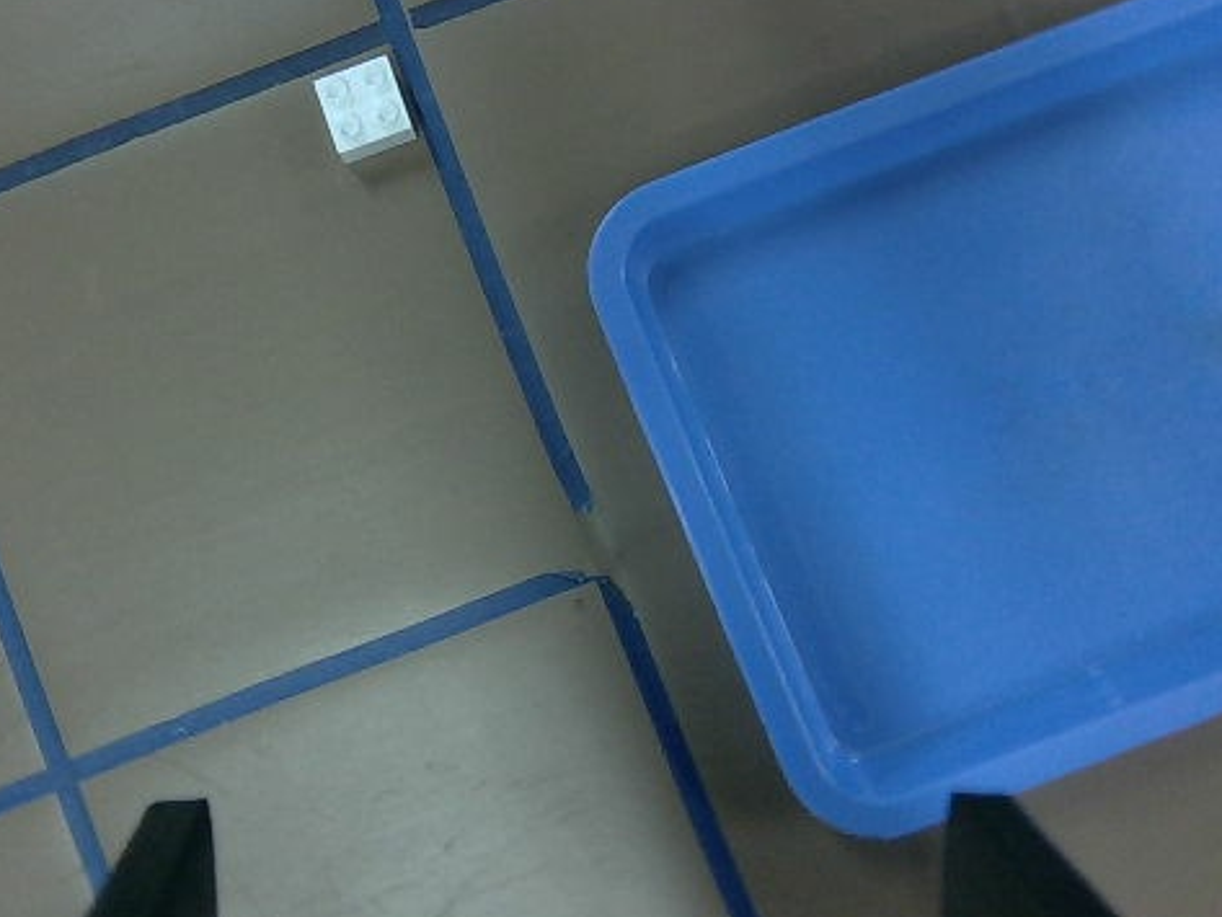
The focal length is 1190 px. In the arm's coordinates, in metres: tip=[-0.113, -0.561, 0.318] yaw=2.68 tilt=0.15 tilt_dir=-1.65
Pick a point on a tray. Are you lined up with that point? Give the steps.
Tray: pixel (959, 339)
Where the gripper would land: (571, 552)
Offset right in the image ≈ 0.154 m
Offset up in the image ≈ 0.082 m
Image right, in the arm's axes = (cos(yaw), sin(yaw)) = (cos(2.68), sin(2.68)) = (-0.895, 0.445)
Image up, in the arm's axes = (-sin(yaw), cos(yaw)) = (-0.445, -0.895)
Move = offset right × image right + offset up × image up = 0.154 × (-0.895, 0.445) + 0.082 × (-0.445, -0.895) = (-0.174, -0.005) m
Goal = tip + move = (-0.113, -0.561) + (-0.174, -0.005) = (-0.287, -0.566) m
Length of the move = √((-0.174)² + (-0.005)²) = 0.174 m
Lined up (within 0.02 m)? 0.174 ≥ 0.02, so no
